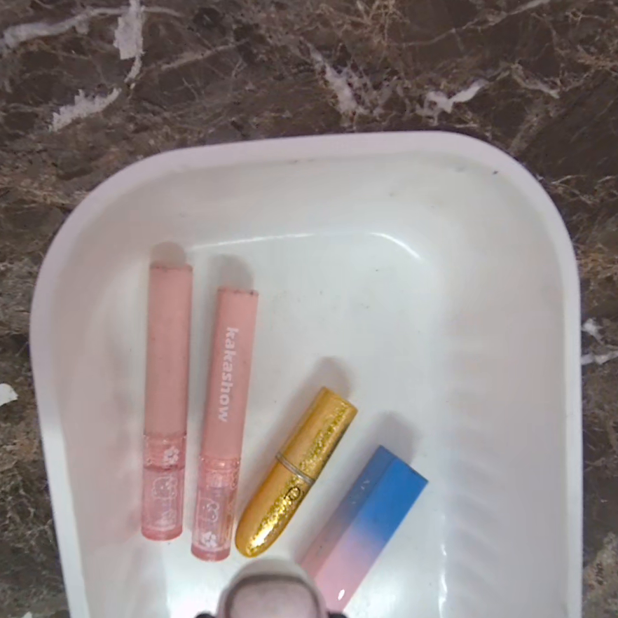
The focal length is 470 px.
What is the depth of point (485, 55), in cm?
20.0
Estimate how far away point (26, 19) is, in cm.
17.6
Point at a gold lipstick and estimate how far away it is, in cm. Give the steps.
Location: (301, 458)
Opposite edges: (242, 552), (340, 396)
Size in pixels = √((340 − 242)² + (552 − 396)²) = 184 px
Physical size ≈ 7.3 cm
Distance from the camera = focal length × physical size / size in pixels = 470 × 7.3 / 184 = 18.6 cm
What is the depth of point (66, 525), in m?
0.14
